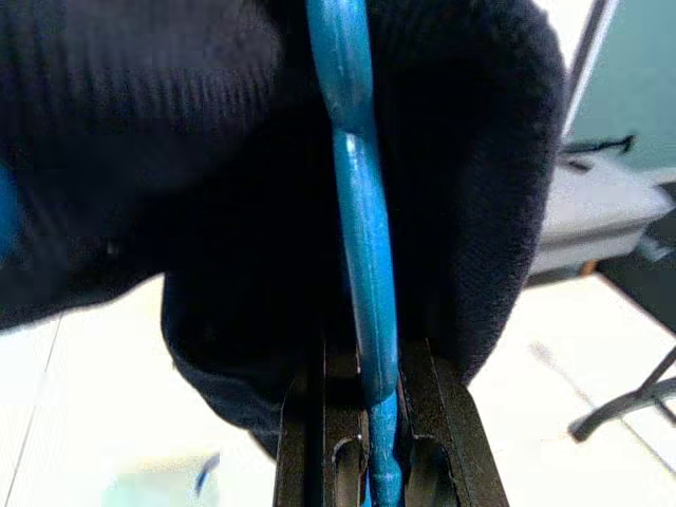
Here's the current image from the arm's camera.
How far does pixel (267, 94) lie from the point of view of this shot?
about 6.2 centimeters

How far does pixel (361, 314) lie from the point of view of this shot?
about 6.4 centimeters

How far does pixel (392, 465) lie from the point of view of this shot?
about 6.9 centimeters

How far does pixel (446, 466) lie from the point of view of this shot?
about 6.2 centimeters

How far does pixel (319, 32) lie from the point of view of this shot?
about 5.4 centimeters

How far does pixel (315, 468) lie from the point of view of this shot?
about 6.0 centimeters

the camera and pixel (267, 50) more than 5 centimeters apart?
yes

